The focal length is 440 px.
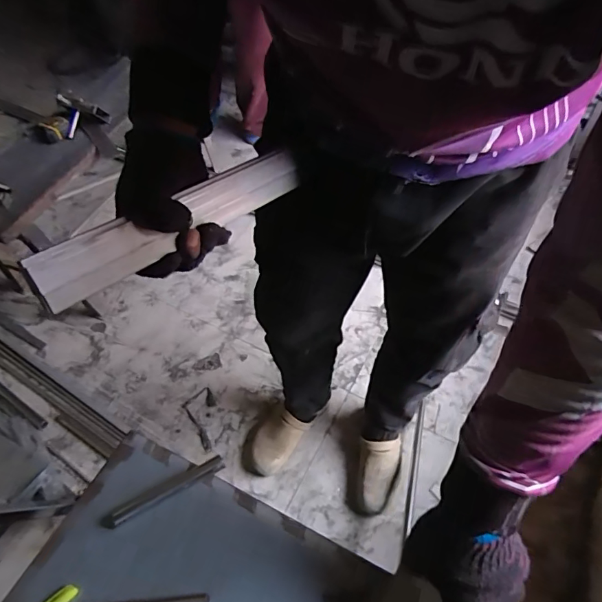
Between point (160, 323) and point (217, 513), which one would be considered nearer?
point (217, 513)

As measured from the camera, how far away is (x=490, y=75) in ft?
0.800

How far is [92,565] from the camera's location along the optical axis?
1.636 ft

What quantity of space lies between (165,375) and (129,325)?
21.9cm

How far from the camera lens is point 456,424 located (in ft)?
3.658

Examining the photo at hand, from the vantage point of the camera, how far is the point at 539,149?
42.7 centimetres

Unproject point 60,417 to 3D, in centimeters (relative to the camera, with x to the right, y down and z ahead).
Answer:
(-63.6, 30.8, 116.6)

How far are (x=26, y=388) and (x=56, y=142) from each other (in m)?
0.685

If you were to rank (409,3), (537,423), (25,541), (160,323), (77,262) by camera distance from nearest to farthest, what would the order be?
(409,3)
(537,423)
(77,262)
(25,541)
(160,323)

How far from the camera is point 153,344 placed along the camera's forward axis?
50.64 inches

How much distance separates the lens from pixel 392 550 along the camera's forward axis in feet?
3.104

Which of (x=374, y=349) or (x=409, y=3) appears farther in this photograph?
(x=374, y=349)

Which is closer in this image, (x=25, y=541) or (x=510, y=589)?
(x=510, y=589)

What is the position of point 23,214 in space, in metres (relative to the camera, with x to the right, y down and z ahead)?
(-0.673, -0.209, 1.066)

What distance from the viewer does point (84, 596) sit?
481mm

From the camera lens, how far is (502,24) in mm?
220

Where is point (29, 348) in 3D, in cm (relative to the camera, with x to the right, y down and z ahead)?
(-80.5, 13.9, 130.5)

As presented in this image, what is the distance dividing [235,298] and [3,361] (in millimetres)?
696

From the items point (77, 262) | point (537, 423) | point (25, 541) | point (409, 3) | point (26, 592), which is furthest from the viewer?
point (25, 541)

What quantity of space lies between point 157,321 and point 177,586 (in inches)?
36.81

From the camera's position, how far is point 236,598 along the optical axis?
1.559 ft

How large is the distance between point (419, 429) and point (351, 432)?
0.168 m

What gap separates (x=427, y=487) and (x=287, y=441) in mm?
341
